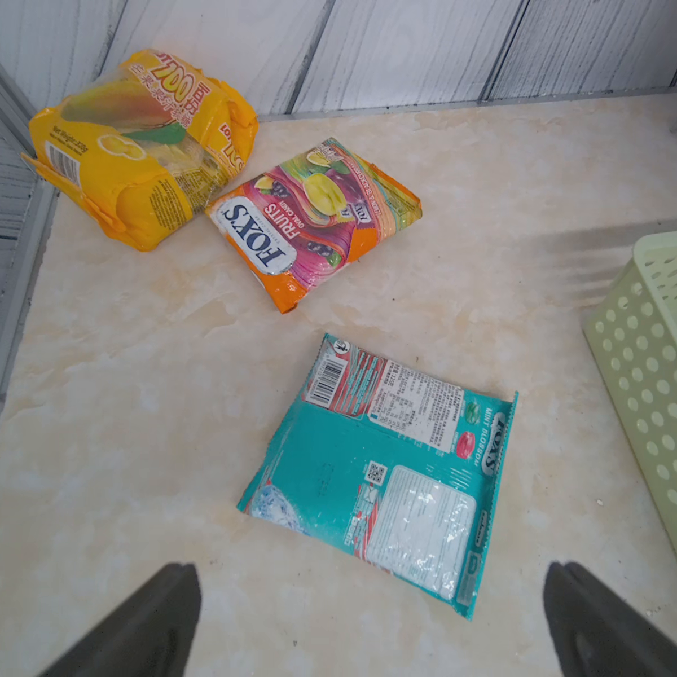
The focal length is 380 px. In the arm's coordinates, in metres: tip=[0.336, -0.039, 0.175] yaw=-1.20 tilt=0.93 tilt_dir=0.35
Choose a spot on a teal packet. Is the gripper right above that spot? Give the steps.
Teal packet: at (386, 468)
Going straight down, the gripper lands at: (355, 564)
Error right in the picture: about 0.021 m
Error up in the picture: about 0.053 m
Picture right, in the arm's axes = (cos(yaw), sin(yaw)) = (cos(-1.20), sin(-1.20)) = (0.362, -0.932)
Picture up, in the arm's axes = (-sin(yaw), cos(yaw)) = (0.932, 0.362)
Move = error right * picture right + error up * picture up = 0.021 * (0.362, -0.932) + 0.053 * (0.932, 0.362) = (0.057, 0.000) m
Target = tip + move = (0.336, -0.039) + (0.057, 0.000) = (0.393, -0.039) m
Length of the move = sqrt(0.057^2 + 0.000^2) = 0.057 m
Lined up (within 0.02 m)? 0.057 >= 0.02, so no
